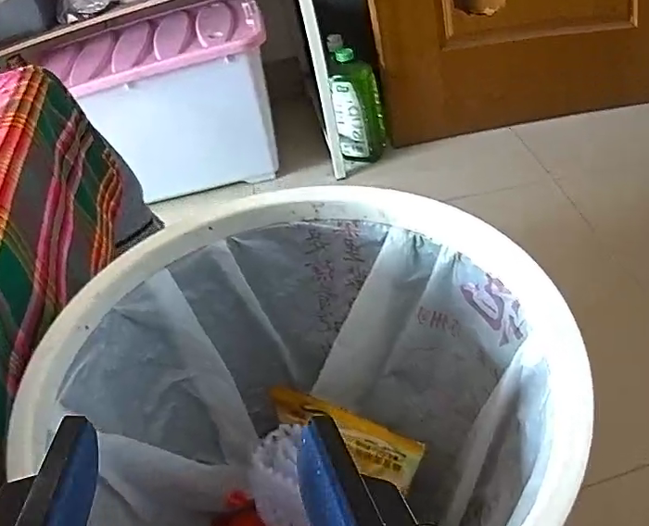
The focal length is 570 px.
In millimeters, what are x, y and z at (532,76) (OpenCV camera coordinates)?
(454, -387, 1109)

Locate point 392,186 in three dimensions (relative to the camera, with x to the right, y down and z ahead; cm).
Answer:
(13.2, -14.4, 107.5)

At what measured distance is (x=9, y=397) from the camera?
219 mm

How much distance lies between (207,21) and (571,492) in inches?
42.41

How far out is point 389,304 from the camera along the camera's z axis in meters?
0.304

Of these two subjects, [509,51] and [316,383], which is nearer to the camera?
[316,383]

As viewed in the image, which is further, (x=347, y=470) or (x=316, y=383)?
(x=316, y=383)

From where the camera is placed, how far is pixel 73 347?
0.806 feet

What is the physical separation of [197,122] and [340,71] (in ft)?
0.931

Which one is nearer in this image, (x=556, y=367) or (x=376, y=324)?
(x=556, y=367)

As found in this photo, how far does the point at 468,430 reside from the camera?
0.953 feet

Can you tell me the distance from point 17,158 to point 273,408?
9.35 inches

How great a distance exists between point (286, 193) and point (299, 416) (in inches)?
5.33

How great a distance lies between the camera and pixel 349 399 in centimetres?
33.9

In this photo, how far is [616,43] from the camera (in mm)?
1086

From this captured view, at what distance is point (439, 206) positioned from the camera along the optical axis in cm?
27.5

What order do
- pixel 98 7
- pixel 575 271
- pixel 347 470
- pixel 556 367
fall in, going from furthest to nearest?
pixel 98 7 → pixel 575 271 → pixel 556 367 → pixel 347 470

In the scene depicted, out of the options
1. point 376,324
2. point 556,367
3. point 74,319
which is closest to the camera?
point 556,367

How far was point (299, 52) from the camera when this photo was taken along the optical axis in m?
1.333

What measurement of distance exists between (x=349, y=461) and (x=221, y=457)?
282 mm

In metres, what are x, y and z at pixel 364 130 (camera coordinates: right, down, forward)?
(0.083, -0.254, 1.084)

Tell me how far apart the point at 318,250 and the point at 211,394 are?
0.109 m

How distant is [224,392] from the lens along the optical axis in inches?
13.22
